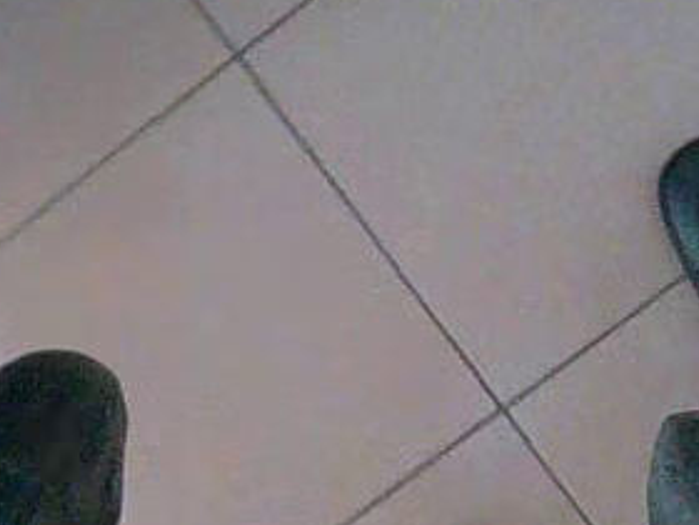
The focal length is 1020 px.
> Estimate the distance between the camera and pixel (183, 226). Roughly is fine.
70 centimeters
> What's the depth of pixel (293, 203) in this frame? Roughly is fine.
69 centimeters
> Let me know whether pixel (425, 316) is farther from the camera than 100 centimeters. Write 1 for yes and 0 for no.
0
> What's the range from the camera to pixel (368, 401)? Roughly is fine.
68 centimeters
> Is it more than 150 centimeters from the camera to pixel (243, 176)? Write 1 for yes and 0 for no.
0
> what depth is pixel (51, 241) at
Roughly is fine.
71 centimeters
> does pixel (293, 458) exceed 30 centimeters in distance from the camera
Write 1 for yes and 0 for no.
1
